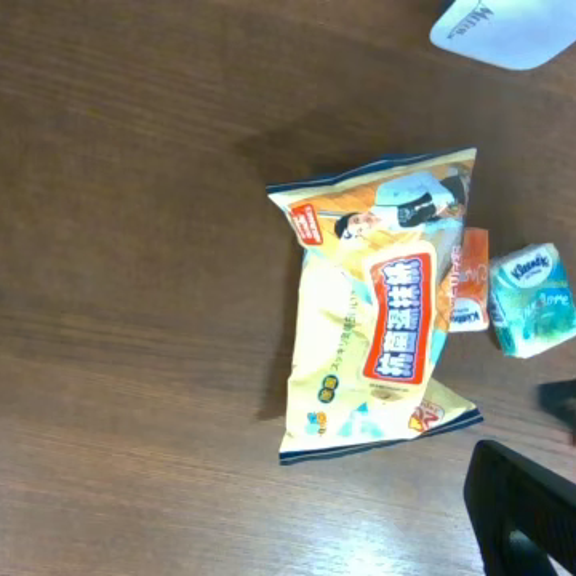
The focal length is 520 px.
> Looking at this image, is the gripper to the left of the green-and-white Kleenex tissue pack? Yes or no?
yes
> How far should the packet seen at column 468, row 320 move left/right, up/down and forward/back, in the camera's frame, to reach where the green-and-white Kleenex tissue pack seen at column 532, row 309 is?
right 5.0 centimeters / up 0.8 centimeters / forward 0.5 centimeters
